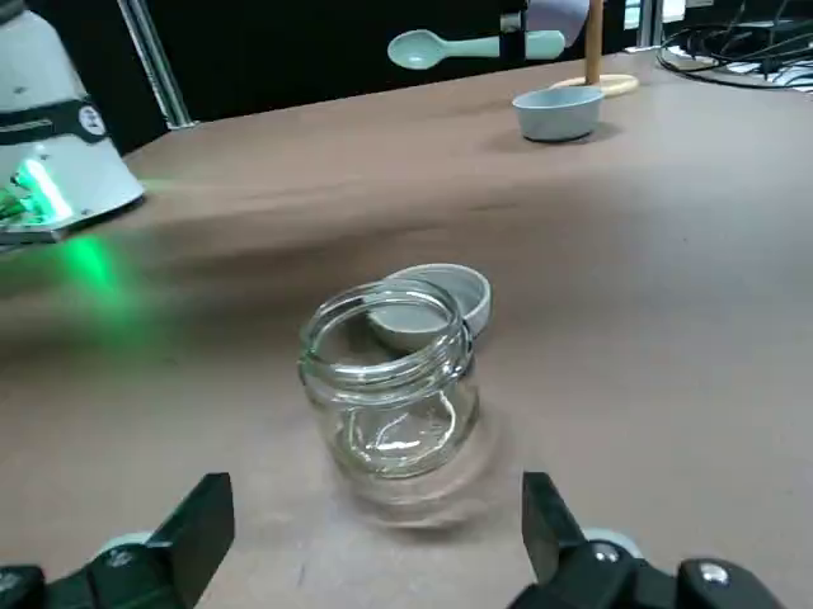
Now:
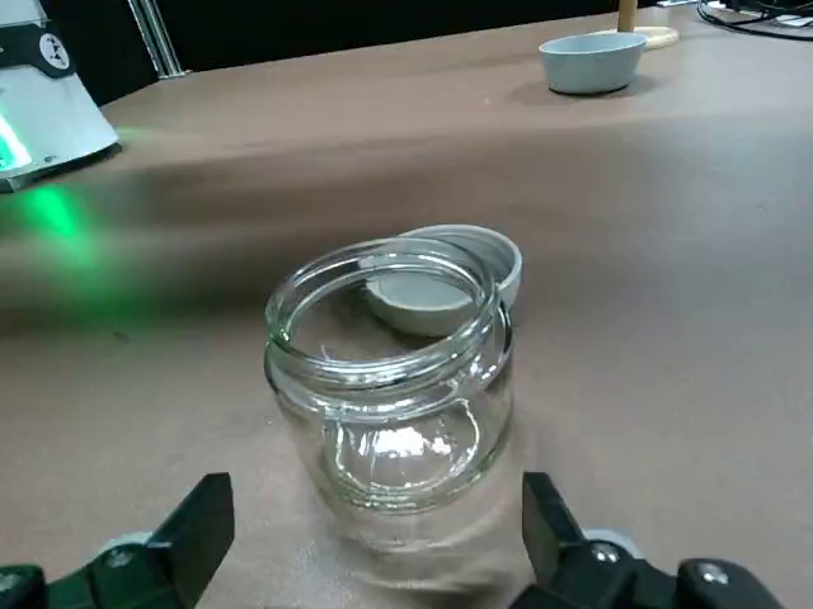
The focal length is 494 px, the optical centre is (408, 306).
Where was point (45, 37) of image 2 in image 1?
[83, 109]
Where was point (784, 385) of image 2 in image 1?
[681, 378]
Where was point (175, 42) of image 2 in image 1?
[185, 97]
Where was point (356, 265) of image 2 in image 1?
[361, 301]
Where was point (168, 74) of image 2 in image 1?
[178, 125]
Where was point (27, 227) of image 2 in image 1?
[69, 272]
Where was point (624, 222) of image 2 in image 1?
[577, 256]
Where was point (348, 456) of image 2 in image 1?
[359, 436]
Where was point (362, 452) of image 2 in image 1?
[369, 433]
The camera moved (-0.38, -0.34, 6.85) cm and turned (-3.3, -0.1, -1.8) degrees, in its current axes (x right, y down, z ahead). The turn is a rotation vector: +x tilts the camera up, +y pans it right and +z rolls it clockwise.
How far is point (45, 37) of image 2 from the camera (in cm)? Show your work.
Same point in image 1: (83, 109)
Lens distortion: small
Corrected for the turn = (83, 109) rotated by (3.3, 0.1, 1.8) degrees = (83, 65)
Disparity in x = 83 - 45 = 38 px
Pixels from centre = 83 - 408 = -325 px
Depth = (focal length * move right - pixels from centre * move ahead) / disparity = (494 * (-0.38) - (-325) * 6.85) / 38 = (-187.72 - (-2226.25)) / 38 = 2038.53 / 38 = 53.6 cm
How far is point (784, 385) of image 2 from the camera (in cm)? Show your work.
Same point in image 1: (681, 378)
Lens distortion: small
Corrected for the turn = (681, 378) rotated by (3.3, 0.1, 1.8) degrees = (678, 358)
Disparity in x = 678 - 784 = -106 px
Pixels from centre = 678 - 408 = 270 px
Depth = (focal length * move right - pixels from centre * move ahead) / disparity = (494 * (-0.38) - 270 * 6.85) / (-106) = (-187.72 - 1849.5) / (-106) = -2037.22 / (-106) = 19.2 cm
